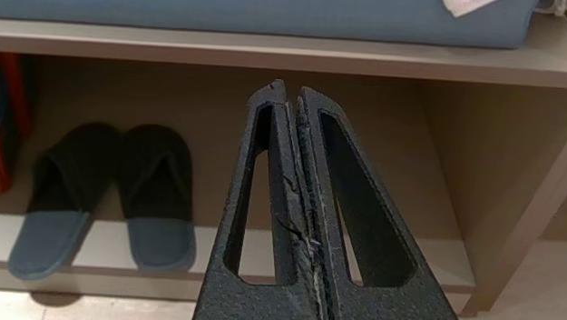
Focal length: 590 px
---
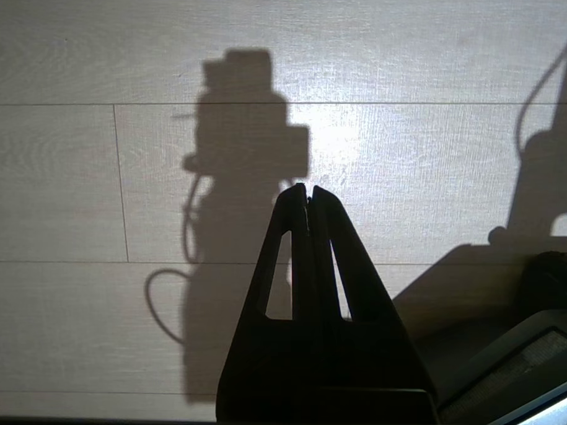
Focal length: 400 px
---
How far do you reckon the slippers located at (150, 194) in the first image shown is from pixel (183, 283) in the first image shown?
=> Estimated: 0.128 m.
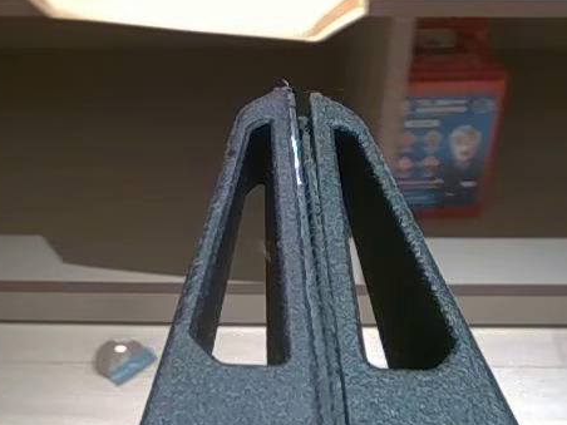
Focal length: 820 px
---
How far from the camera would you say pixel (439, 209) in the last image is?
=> 1.003 m from the camera.
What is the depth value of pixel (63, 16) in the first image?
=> 0.504 m or so.
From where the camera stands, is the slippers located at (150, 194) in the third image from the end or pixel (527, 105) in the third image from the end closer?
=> Pixel (527, 105) in the third image from the end is nearer the lens.
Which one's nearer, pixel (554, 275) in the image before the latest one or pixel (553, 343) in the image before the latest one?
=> pixel (553, 343) in the image before the latest one
